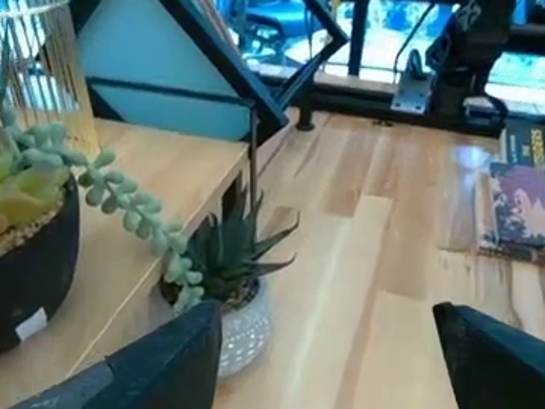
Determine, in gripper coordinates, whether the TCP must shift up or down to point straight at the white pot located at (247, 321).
Down.
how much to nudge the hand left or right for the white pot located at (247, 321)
42 mm left.
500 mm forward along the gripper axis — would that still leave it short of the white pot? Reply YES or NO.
NO.
